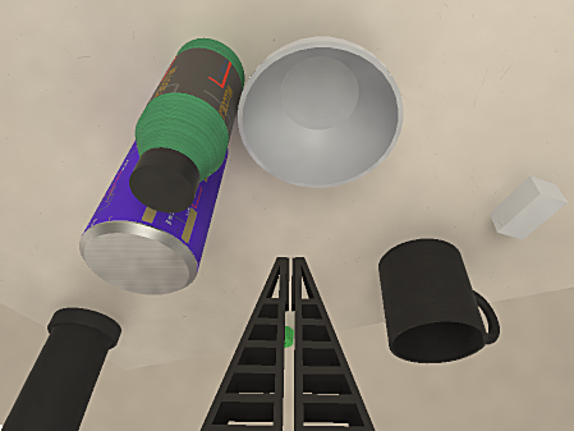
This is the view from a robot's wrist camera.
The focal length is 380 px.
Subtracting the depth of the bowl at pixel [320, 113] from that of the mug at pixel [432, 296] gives 49 millimeters.
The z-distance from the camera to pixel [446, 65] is 249 millimeters.
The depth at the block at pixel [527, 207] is 304 millimeters.
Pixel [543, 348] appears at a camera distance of 2148 millimeters.
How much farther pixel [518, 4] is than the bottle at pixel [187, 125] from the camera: 36 millimeters.
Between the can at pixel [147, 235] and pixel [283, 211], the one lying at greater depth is pixel [283, 211].
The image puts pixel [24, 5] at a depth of 239 millimeters.
